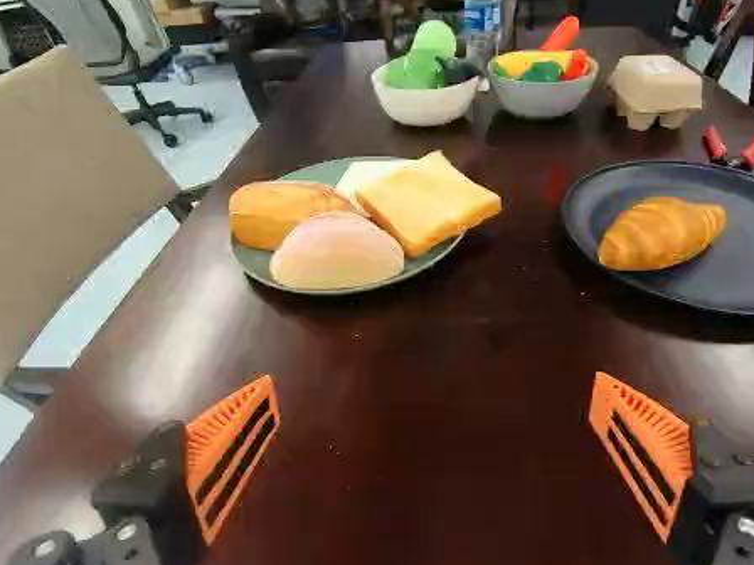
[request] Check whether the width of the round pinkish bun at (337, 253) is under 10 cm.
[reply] Yep.
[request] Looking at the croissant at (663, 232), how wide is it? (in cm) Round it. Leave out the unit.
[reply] 7
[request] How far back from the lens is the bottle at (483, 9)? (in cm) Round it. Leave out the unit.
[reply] 62
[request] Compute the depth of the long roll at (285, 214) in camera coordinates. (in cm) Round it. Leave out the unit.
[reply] 38
